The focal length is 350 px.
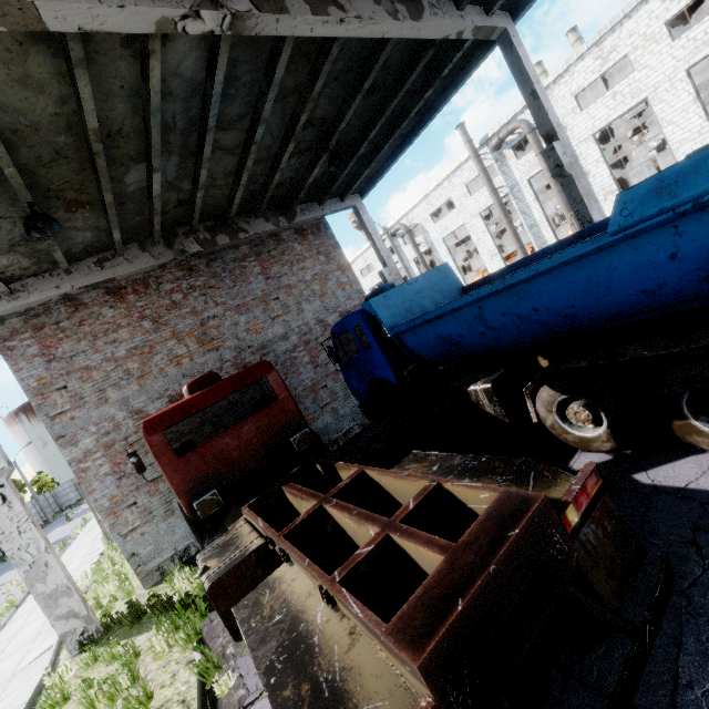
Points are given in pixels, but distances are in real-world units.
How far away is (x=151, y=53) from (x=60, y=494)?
70.8 meters

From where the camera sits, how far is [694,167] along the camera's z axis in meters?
3.21

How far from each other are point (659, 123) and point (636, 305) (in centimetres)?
2347

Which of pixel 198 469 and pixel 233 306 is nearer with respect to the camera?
pixel 198 469

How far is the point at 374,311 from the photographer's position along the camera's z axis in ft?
25.5

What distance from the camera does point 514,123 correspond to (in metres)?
23.5

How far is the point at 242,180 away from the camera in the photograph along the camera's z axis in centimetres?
926

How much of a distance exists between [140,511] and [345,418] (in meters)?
6.55

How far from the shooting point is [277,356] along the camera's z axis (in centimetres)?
1195

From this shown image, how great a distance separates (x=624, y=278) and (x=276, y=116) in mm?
7698

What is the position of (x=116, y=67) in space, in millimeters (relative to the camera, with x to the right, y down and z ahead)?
(-3509, -4245, 5234)

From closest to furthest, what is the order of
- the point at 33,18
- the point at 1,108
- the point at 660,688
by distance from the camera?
the point at 660,688
the point at 33,18
the point at 1,108

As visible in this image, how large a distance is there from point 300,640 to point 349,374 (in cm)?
732

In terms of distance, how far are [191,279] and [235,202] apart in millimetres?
2809

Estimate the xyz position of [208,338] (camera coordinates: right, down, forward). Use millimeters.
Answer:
(-4527, -499, 11016)

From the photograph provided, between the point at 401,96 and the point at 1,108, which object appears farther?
the point at 401,96

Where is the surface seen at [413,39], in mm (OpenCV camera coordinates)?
(1270, -6755, 7598)

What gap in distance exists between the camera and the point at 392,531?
3045 mm

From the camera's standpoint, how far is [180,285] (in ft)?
35.8

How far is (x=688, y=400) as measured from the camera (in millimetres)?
4199

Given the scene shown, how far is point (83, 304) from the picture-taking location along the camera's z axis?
9.66 metres

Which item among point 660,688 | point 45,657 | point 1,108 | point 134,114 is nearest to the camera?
point 660,688

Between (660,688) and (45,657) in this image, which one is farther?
(45,657)
